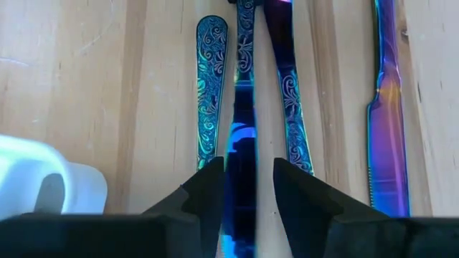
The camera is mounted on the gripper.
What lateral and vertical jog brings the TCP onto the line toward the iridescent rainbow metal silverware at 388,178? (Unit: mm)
You'd go 79 millimetres right and 16 millimetres down.

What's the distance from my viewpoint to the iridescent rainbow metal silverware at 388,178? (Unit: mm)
It's roughly 129 millimetres from the lens.

